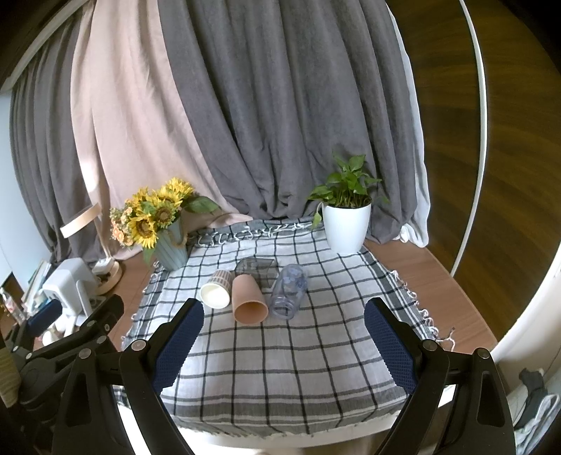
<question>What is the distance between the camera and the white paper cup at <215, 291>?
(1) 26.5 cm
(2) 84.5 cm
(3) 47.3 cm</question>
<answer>(3) 47.3 cm</answer>
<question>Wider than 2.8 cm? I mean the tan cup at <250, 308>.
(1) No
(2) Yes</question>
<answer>(2) Yes</answer>
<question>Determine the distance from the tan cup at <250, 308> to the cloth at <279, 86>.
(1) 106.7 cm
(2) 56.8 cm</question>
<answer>(2) 56.8 cm</answer>
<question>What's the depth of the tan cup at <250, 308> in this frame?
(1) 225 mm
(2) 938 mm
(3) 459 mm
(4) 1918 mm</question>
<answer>(3) 459 mm</answer>
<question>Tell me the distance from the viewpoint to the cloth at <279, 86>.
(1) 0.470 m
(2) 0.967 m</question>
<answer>(1) 0.470 m</answer>
